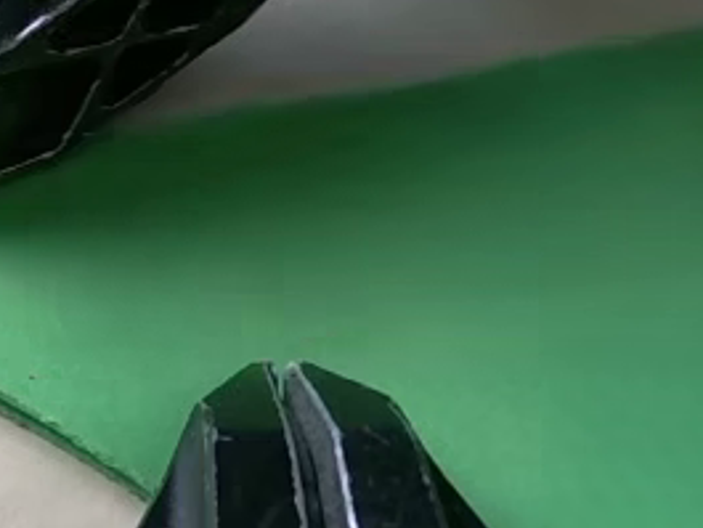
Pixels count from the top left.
Estimate the distance between the camera and point x=91, y=431. [cm] Roughly is fine. 10 cm
depth from camera for the green paper at x=598, y=311
[cm] Roughly is fine. (Use "skip" if it's out of view.) 11 cm
From this vantage point, how far off is point x=561, y=126? [cm] Roughly is fine. 13 cm
